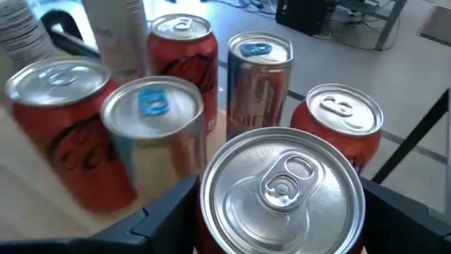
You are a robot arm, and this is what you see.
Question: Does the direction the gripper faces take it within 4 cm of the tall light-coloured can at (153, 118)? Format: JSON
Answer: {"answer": false}

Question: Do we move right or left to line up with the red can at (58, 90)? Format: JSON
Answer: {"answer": "left"}

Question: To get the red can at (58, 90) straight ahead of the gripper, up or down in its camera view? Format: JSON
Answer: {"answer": "up"}

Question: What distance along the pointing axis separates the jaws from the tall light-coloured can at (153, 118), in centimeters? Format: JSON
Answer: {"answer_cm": 3.2}

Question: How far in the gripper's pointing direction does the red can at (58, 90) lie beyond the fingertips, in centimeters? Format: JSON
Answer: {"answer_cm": 5.9}

